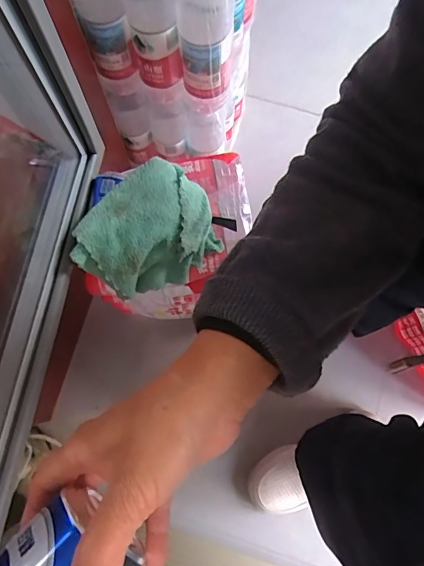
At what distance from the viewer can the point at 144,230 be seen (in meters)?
0.474

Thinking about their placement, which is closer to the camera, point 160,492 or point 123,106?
point 160,492

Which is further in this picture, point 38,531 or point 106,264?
point 106,264

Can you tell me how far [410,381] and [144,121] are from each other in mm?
652

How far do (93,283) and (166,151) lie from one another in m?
0.302

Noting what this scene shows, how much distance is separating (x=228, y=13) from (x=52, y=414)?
0.649 meters

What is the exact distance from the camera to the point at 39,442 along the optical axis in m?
0.676

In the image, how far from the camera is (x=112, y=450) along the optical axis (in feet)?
0.678

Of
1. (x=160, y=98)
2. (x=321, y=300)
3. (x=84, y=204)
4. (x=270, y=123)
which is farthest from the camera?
(x=270, y=123)

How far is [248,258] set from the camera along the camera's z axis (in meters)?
0.236

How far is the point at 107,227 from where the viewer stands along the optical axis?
18.31 inches

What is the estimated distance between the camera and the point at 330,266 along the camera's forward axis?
0.780 feet

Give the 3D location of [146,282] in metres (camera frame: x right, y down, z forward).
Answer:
(-0.080, 0.000, 0.517)

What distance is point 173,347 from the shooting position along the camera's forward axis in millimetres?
797

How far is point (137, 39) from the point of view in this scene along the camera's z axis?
1.663ft

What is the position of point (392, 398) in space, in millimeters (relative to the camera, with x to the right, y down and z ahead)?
(319, 204, 744)

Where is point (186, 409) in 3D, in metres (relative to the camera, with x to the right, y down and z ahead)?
(-0.012, 0.060, 0.200)

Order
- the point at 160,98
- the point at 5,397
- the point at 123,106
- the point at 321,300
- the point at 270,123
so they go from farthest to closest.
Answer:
the point at 270,123, the point at 123,106, the point at 160,98, the point at 5,397, the point at 321,300

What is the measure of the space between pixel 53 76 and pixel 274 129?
0.522 m

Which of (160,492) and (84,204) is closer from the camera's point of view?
(160,492)

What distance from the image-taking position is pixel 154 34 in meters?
0.495

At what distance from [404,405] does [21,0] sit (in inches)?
30.27

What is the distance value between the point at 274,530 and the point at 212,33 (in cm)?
73.3
